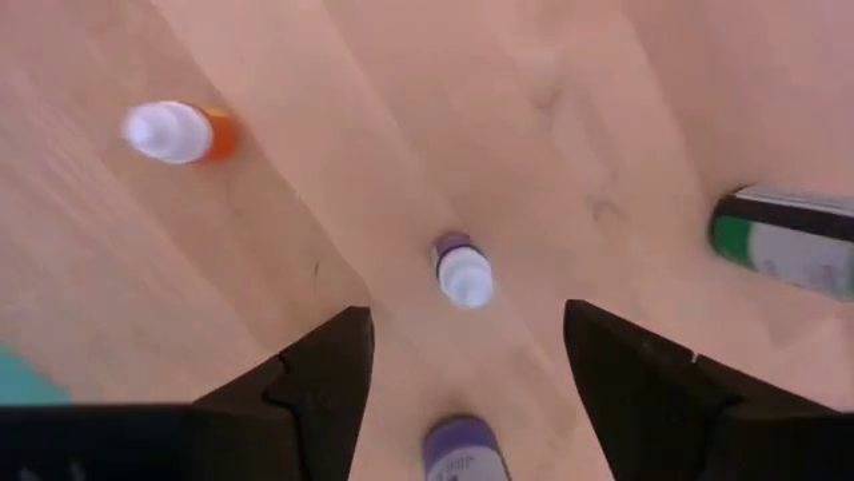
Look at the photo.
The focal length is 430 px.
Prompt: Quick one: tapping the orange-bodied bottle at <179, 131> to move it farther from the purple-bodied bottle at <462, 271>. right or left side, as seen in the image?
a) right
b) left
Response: a

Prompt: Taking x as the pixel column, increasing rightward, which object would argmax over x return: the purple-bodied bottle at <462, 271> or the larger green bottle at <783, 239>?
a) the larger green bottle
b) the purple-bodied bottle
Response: a

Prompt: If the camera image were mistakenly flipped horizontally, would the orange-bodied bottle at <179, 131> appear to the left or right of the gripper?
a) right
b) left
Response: a

